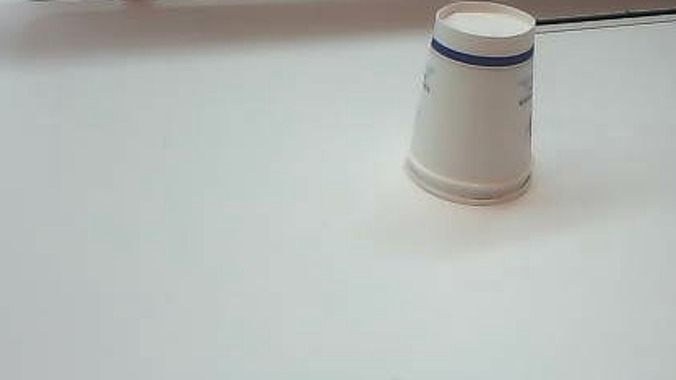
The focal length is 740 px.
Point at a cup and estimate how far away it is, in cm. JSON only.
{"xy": [470, 138], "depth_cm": 39.9}
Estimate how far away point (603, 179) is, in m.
0.45
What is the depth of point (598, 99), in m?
0.55
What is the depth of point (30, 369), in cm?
28.8
